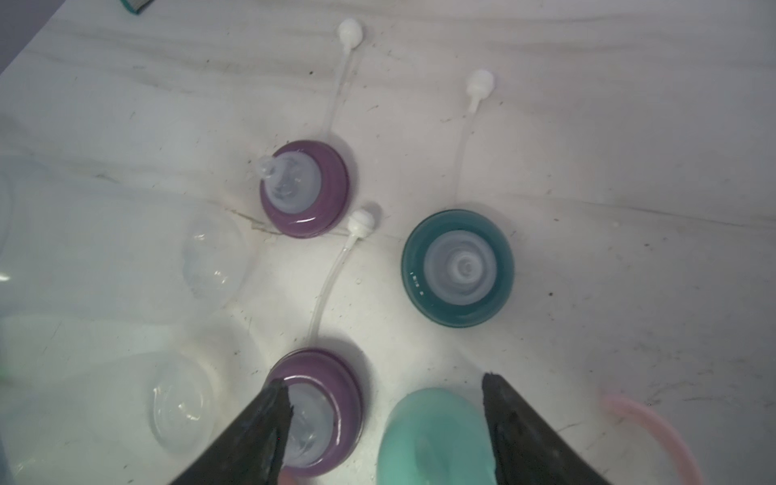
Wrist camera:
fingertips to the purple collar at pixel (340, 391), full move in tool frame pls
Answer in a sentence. In the end effector's own frame, reaching the purple collar at pixel (340, 391) takes a move of 2.6 centimetres left, 6.0 centimetres down and 4.3 centimetres forward.
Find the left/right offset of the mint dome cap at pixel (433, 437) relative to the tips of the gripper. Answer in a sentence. The sideways correction needed to align the end effector with the mint dome cap at pixel (433, 437) is 2.5 centimetres right.
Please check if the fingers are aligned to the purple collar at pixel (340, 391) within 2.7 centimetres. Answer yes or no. No
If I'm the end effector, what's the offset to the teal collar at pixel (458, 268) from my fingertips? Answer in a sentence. Measured from the fingertips in the gripper frame, the teal collar at pixel (458, 268) lies 4.0 centimetres right, 0.6 centimetres up and 6.6 centimetres forward.
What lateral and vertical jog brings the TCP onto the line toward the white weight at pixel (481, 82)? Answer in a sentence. Aligning the claw with the white weight at pixel (481, 82) in the gripper frame takes 6.5 centimetres right and 9.3 centimetres up.
